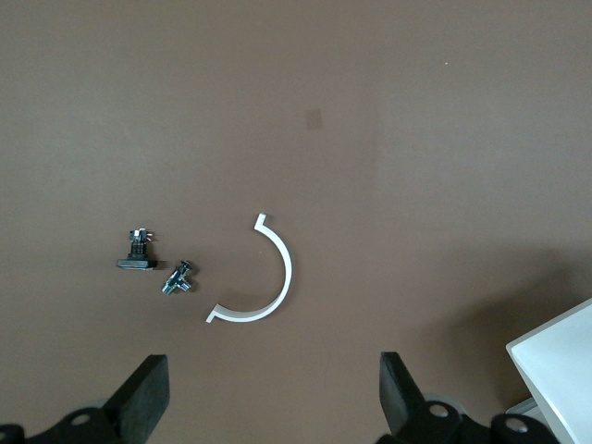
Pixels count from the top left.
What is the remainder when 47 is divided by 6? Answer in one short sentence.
The remainder is 5.
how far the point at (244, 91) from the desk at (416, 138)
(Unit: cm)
27.2 centimetres.
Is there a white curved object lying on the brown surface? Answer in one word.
Yes
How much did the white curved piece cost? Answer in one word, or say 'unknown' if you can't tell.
Unknown
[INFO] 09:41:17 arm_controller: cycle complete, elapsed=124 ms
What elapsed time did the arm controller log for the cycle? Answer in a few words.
124 ms
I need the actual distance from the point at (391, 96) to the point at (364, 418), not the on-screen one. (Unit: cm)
51.9 centimetres.
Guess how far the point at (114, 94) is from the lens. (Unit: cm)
55.6 centimetres.
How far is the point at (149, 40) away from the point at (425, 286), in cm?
57.4 centimetres.
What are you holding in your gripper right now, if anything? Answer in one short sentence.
I'm not holding anything; my gripper is open and empty.
